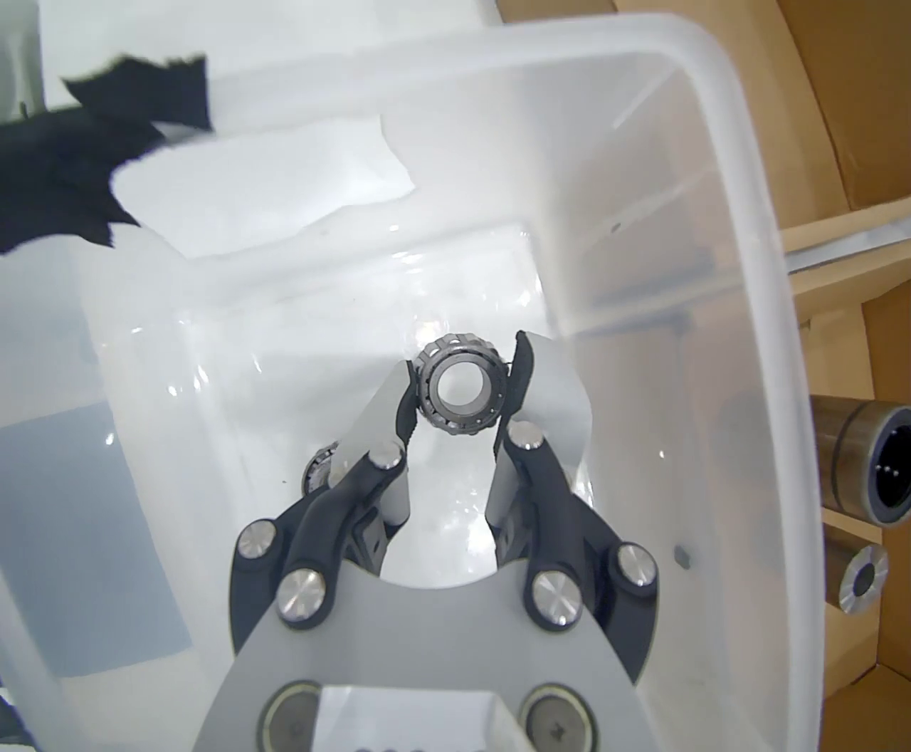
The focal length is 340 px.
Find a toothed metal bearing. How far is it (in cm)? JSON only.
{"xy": [447, 351], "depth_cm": 11.6}
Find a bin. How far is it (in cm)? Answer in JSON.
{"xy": [589, 196], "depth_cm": 12.4}
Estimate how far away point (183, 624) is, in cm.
15.1
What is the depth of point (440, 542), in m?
0.17
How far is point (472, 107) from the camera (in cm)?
8.0
